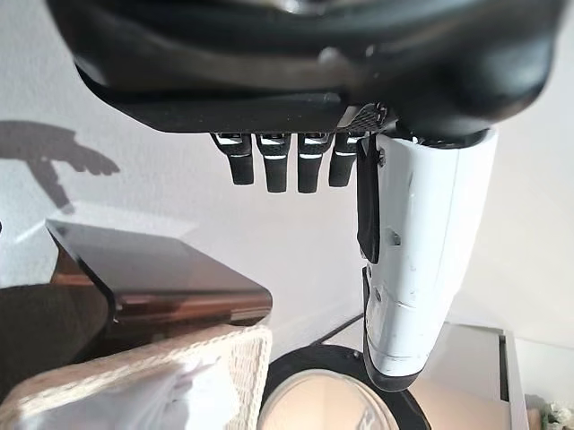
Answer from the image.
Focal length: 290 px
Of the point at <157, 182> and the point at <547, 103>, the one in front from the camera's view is the point at <157, 182>.
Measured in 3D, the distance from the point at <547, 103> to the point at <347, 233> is 3.6 ft.
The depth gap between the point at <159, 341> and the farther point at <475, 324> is 3.7 ft.
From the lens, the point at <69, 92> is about 1.7 ft away.
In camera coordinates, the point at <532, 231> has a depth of 4.4 ft.
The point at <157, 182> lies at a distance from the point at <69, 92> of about 0.7 ft.
